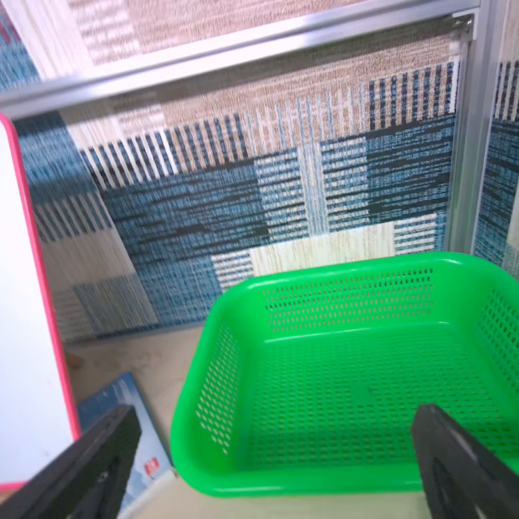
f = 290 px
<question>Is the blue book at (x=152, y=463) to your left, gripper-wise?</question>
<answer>yes</answer>
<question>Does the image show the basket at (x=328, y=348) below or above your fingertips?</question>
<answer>above</answer>
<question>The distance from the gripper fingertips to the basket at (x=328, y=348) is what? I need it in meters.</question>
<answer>0.348 meters</answer>
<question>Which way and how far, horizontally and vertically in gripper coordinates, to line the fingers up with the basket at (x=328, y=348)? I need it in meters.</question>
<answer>right by 0.074 meters, then down by 0.214 meters</answer>
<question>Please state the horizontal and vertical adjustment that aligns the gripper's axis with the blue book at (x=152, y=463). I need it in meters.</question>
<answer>left by 0.145 meters, then down by 0.264 meters</answer>
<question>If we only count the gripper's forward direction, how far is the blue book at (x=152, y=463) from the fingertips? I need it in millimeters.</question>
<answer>140 millimeters</answer>
